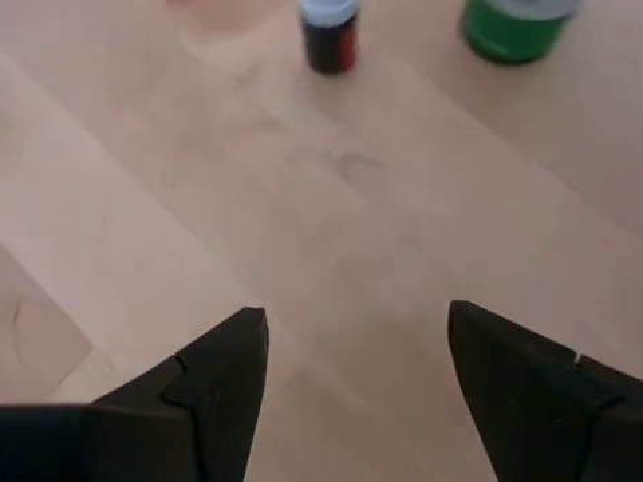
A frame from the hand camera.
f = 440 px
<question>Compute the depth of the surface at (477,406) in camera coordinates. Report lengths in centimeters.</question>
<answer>9.2</answer>
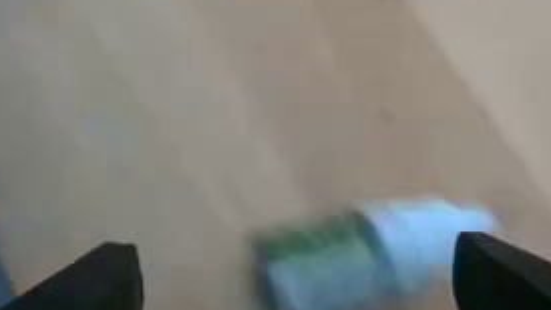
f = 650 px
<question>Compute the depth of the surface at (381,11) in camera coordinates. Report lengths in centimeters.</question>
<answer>16.6</answer>
